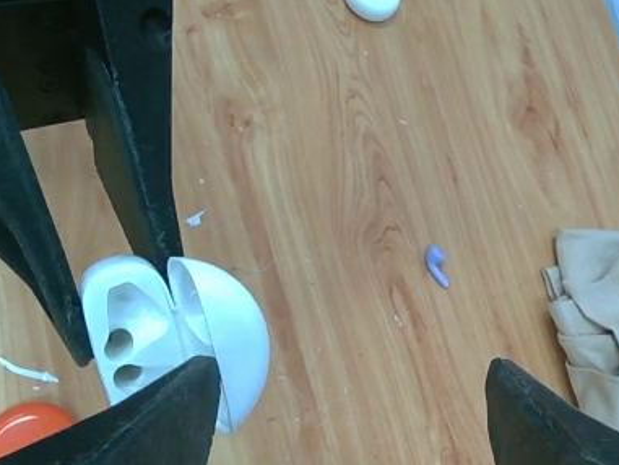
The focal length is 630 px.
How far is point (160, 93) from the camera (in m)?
0.16
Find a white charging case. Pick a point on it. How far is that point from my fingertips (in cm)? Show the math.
Where the fingertips would meet: pixel (351, 375), depth ~ 14.9 cm
White charging case: pixel (147, 327), depth ~ 15.4 cm
Ahead = object depth - fingertip depth = 15.4 - 14.9 = 0.5 cm
Right of the fingertips ~ -5.0 cm
Down from the fingertips ~ -1.1 cm
Total distance = sqrt(ahead**2 + right**2 + down**2) = sqrt(0.5**2 + (-5.0)**2 + (-1.1)**2) = 5.1 cm
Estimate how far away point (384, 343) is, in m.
0.46
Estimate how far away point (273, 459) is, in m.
0.41
